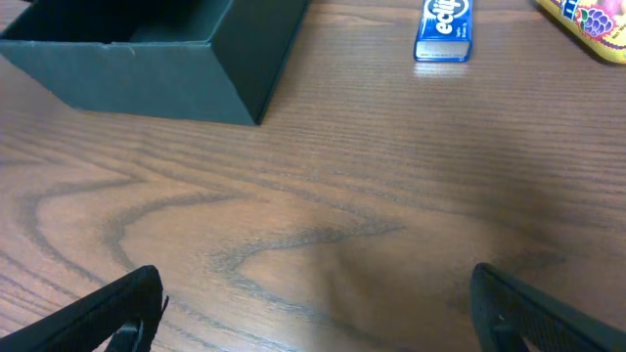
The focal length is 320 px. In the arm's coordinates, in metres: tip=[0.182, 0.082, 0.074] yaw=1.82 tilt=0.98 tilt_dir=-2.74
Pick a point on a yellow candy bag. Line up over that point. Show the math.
Yellow candy bag: pixel (592, 18)
Spot straight below the gripper: (345, 322)
Error right in the picture ≈ 0.170 m
Error up in the picture ≈ 0.171 m
Picture right, in the arm's axes = (cos(yaw), sin(yaw)) = (cos(1.82), sin(1.82)) = (-0.247, 0.969)
Picture up, in the arm's axes = (-sin(yaw), cos(yaw)) = (-0.969, -0.247)
Move = error right * picture right + error up * picture up = 0.170 * (-0.247, 0.969) + 0.171 * (-0.969, -0.247) = (-0.208, 0.122) m
Goal = tip + move = (0.182, 0.082) + (-0.208, 0.122) = (-0.026, 0.204) m
Distance to move = sqrt((-0.208)^2 + 0.122^2) = 0.241 m
Lined up before moving (within 0.02 m)? 0.241 >= 0.02, so no
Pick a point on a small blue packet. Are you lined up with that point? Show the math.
Small blue packet: pixel (444, 34)
Spot straight below the gripper: (345, 322)
Error right in the picture ≈ 0.083 m
Error up in the picture ≈ 0.182 m
Picture right, in the arm's axes = (cos(yaw), sin(yaw)) = (cos(1.82), sin(1.82)) = (-0.247, 0.969)
Picture up, in the arm's axes = (-sin(yaw), cos(yaw)) = (-0.969, -0.247)
Move = error right * picture right + error up * picture up = 0.083 * (-0.247, 0.969) + 0.182 * (-0.969, -0.247) = (-0.197, 0.035) m
Goal = tip + move = (0.182, 0.082) + (-0.197, 0.035) = (-0.015, 0.117) m
Distance to move = sqrt((-0.197)^2 + 0.035^2) = 0.200 m
Lined up (within 0.02 m)? 0.200 >= 0.02, so no
